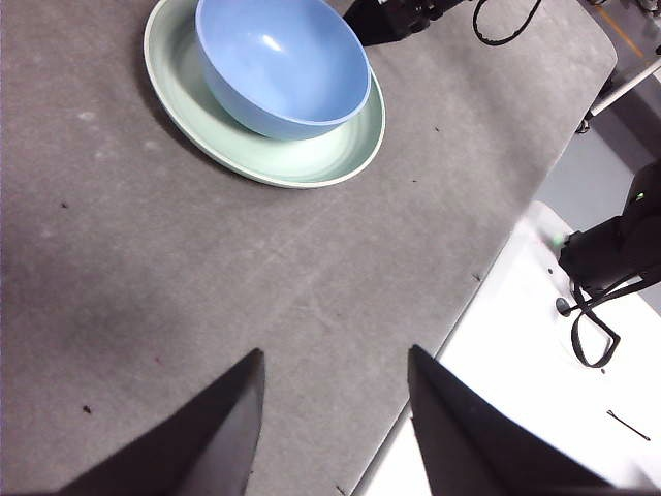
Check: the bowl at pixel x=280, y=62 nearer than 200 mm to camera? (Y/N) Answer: N.
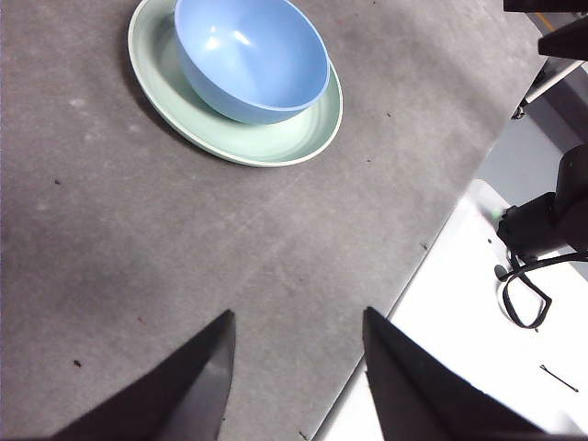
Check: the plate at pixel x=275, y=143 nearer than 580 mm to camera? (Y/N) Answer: Y.
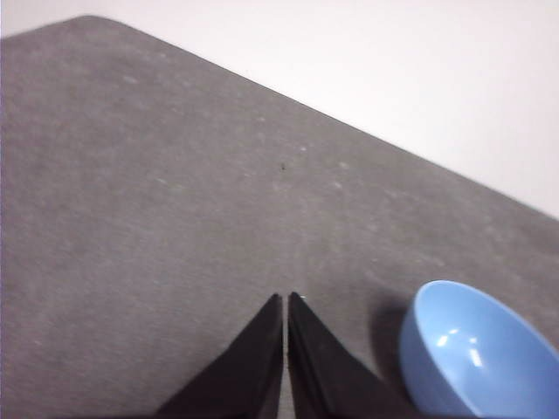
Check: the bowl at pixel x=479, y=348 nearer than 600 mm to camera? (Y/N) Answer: Y.
